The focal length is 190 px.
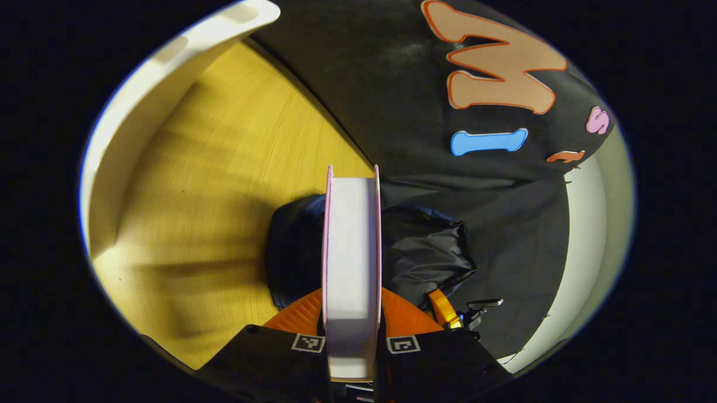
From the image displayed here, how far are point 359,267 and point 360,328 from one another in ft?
0.130

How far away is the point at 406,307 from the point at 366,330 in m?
0.028

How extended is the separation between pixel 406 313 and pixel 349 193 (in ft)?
0.279

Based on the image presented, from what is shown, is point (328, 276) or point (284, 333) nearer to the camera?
point (284, 333)

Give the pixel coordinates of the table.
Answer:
[215, 167]

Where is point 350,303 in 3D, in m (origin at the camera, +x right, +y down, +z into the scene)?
(-0.004, 0.060, 0.083)

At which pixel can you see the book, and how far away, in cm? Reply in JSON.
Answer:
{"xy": [351, 273], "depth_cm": 9.1}

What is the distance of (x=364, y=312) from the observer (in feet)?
0.267

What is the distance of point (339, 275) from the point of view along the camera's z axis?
0.296ft

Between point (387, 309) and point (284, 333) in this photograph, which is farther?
point (387, 309)

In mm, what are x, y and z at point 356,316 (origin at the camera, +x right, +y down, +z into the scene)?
(-1, 68, 80)

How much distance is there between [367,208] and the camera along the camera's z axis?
0.105 metres

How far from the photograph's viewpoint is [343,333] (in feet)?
0.252

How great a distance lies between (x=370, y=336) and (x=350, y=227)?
0.234ft

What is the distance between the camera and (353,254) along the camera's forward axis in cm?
9.5

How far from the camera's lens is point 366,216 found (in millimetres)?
104

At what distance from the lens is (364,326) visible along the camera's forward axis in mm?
78

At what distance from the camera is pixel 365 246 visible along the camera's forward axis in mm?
97

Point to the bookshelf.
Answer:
[151, 91]
